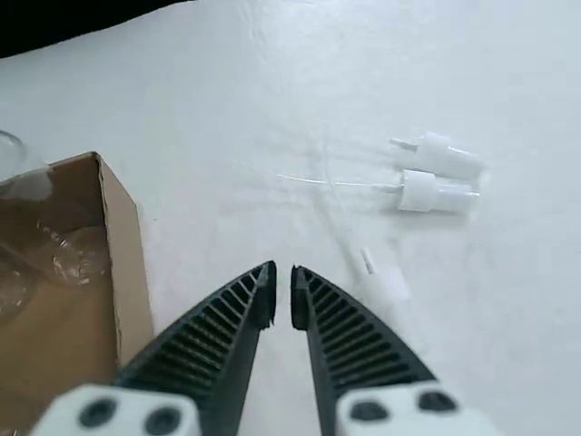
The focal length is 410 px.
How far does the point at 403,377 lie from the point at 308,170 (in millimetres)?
215

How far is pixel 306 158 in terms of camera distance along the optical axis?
0.295 m

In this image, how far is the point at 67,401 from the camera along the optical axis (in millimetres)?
73

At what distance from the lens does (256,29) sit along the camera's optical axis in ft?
1.275

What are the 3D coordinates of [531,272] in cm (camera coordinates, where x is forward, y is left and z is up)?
(23.4, -13.3, -3.1)

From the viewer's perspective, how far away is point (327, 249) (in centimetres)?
25.2

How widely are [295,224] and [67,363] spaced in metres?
0.149

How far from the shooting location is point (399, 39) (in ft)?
1.205

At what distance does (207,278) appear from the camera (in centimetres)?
24.5

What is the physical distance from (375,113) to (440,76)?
6.9 cm

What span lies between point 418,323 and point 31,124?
327 millimetres

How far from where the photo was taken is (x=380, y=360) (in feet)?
0.297

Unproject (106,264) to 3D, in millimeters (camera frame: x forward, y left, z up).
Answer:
(249, 117, -28)

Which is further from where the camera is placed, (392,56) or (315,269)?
(392,56)

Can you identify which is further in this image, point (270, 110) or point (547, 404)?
point (270, 110)

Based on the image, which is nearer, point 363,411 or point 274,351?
point 363,411

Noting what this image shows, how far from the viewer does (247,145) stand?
0.306m

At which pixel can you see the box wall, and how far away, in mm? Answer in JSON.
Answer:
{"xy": [123, 236], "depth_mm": 226}
